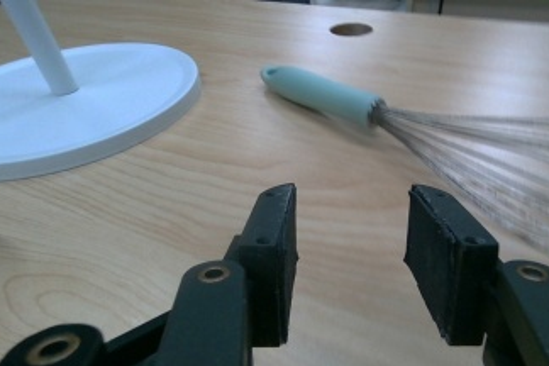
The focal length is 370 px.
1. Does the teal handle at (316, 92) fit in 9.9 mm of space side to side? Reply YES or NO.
NO
